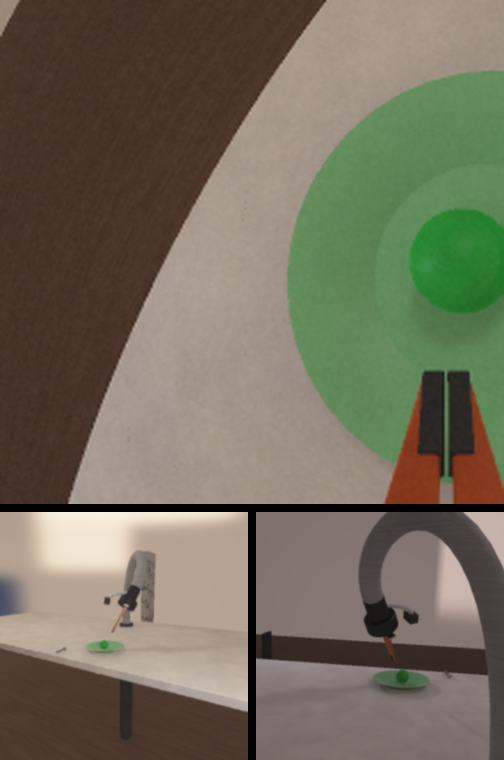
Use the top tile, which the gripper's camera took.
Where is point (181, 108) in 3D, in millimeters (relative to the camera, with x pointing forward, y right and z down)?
(1646, -269, -485)

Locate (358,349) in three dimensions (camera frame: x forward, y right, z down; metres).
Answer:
(0.187, 0.041, 0.040)

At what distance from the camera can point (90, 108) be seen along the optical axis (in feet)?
6.949

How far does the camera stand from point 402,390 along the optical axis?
0.573ft

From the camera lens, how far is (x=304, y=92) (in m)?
0.234

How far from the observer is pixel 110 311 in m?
1.776

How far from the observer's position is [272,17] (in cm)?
143.1

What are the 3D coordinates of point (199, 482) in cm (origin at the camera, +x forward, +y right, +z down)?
(25.7, -3.9, 12.8)

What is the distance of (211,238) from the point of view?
26.3 cm

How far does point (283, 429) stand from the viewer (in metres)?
0.221

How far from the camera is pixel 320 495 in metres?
0.205

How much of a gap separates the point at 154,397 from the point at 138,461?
0.168 feet

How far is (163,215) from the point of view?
5.318ft
